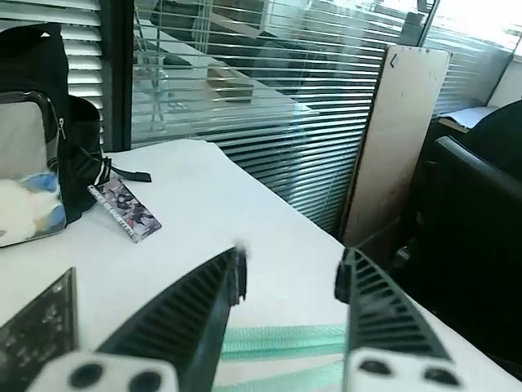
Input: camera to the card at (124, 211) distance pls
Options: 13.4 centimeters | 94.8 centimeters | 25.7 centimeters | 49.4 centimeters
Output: 49.4 centimeters
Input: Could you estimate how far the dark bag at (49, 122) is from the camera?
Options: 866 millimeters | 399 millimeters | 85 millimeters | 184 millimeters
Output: 399 millimeters
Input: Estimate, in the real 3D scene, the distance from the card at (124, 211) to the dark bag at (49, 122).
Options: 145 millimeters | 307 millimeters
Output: 145 millimeters
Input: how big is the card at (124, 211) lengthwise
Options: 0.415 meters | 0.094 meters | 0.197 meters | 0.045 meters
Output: 0.094 meters
